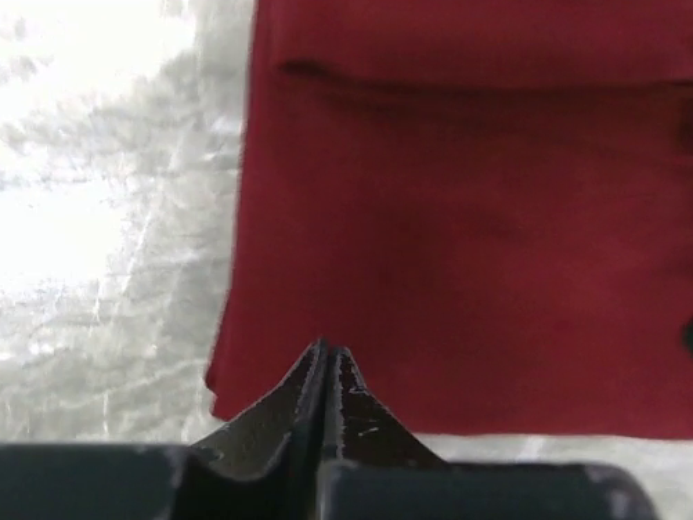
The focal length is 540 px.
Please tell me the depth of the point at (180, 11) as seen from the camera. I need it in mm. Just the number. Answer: 158
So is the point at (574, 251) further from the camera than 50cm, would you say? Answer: No
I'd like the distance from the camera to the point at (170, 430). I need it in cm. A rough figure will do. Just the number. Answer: 20
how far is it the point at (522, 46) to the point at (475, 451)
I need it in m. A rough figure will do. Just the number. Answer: 0.17
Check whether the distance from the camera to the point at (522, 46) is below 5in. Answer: No
